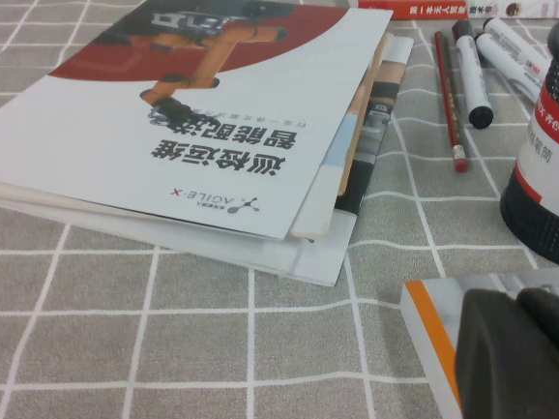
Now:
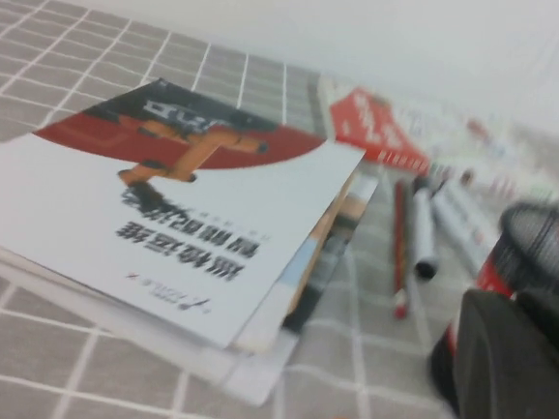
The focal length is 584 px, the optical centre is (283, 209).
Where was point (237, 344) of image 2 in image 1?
[294, 234]
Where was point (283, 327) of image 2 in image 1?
[338, 208]
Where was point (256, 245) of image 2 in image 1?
[293, 134]
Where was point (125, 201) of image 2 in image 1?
[153, 121]
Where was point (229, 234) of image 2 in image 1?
[264, 130]
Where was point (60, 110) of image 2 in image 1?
[71, 46]
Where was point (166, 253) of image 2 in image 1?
[204, 162]
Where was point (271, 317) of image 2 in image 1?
[323, 201]
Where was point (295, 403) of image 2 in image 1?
[365, 277]
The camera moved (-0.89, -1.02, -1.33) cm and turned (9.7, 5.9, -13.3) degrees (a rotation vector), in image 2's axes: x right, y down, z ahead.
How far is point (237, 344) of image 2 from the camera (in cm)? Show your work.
Match in image 1: (294, 234)
Lens distortion: small
Corrected for the turn = (294, 234) rotated by (-9.7, -5.9, 13.3) degrees = (216, 329)
Parallax in x = 216 - 237 = -21 px
Pixels from centre = 216 - 283 = -67 px
Depth = (focal length * move right - pixels from centre * move ahead) / parallax = (584 * (-0.89) - (-67) * (-1.33)) / (-21) = (-519.76 - 89.11) / (-21) = -608.87 / (-21) = 29.0 cm
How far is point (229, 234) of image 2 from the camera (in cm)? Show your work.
Match in image 1: (264, 130)
Lens distortion: small
Corrected for the turn = (264, 130) rotated by (-9.7, -5.9, 13.3) degrees = (212, 219)
Parallax in x = 212 - 229 = -17 px
Pixels from centre = 212 - 283 = -71 px
Depth = (focal length * move right - pixels from centre * move ahead) / parallax = (584 * (-0.89) - (-71) * (-1.33)) / (-17) = (-519.76 - 94.43) / (-17) = -614.19 / (-17) = 36.1 cm
